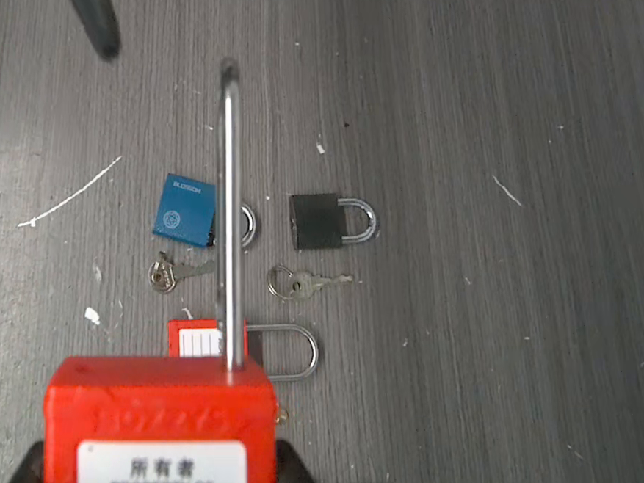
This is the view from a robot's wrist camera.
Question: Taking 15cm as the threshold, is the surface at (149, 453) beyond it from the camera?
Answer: No.

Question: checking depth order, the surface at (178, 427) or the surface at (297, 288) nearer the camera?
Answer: The surface at (178, 427).

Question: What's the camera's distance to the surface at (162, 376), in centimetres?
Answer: 8.4cm.

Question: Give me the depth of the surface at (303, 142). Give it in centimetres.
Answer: 33.5cm.

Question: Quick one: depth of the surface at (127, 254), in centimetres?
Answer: 29.5cm.

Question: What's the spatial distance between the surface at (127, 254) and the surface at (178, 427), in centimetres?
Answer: 23.6cm.

